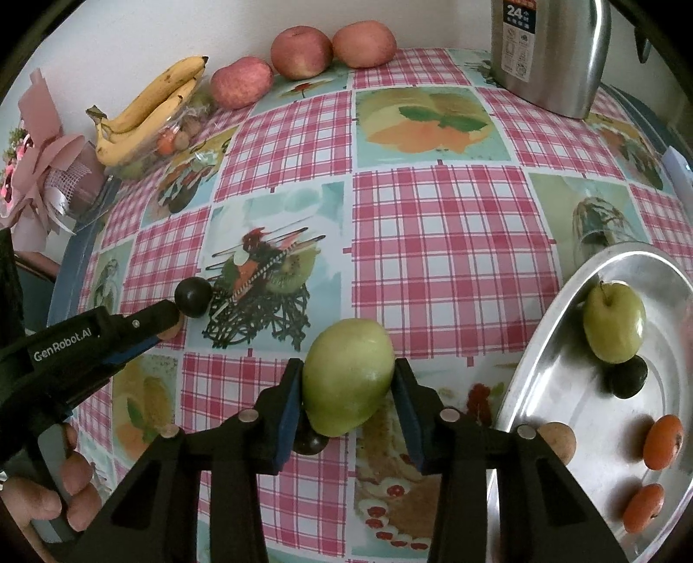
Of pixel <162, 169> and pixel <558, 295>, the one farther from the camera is pixel <162, 169>.
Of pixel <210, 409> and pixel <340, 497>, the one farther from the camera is pixel <210, 409>.
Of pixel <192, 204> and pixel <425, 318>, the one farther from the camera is pixel <192, 204>.
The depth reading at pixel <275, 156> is 19.8 cm.
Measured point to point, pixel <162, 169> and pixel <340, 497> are 39.8 cm apart.
